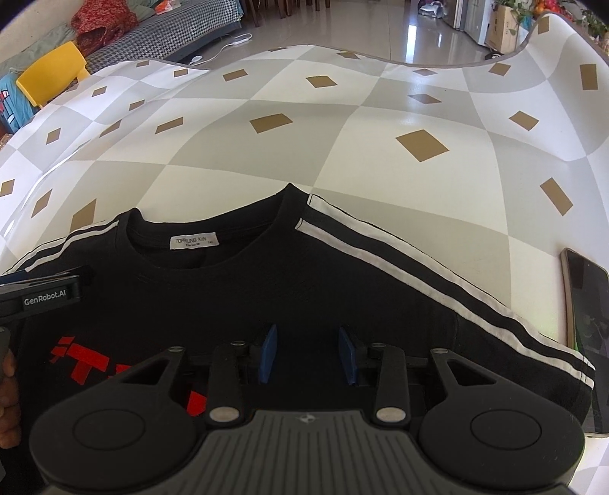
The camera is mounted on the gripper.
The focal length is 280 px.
Report the depth value at the checked counter near (x=342, y=126).
[A] 0.41 metres
[B] 0.28 metres
[C] 0.85 metres
[D] 0.59 metres
B
how far between the surface at (x=94, y=249) and the checked counter near (x=342, y=126)
[A] 0.16 metres
[B] 0.90 metres
[C] 0.50 metres
[D] 0.28 metres
D
Which is the more distant of the surface at (x=121, y=193) and the surface at (x=94, y=249)?
[A] the surface at (x=94, y=249)
[B] the surface at (x=121, y=193)
B
